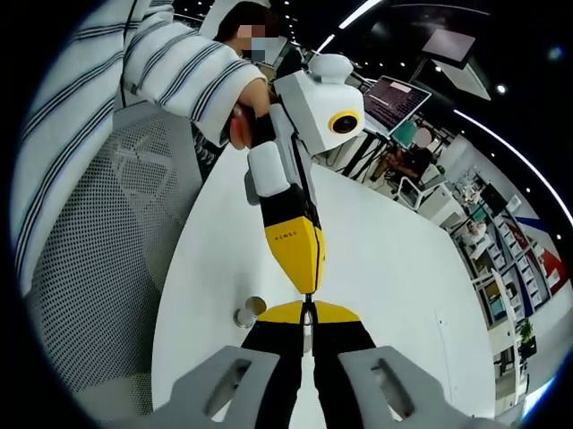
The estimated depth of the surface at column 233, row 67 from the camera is 0.12 m.
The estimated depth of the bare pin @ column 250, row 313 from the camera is 0.15 m.
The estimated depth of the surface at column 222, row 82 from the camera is 0.12 m.
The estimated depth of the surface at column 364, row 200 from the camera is 0.55 m.
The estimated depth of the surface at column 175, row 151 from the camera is 0.22 m.
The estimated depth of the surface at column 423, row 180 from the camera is 2.14 m.
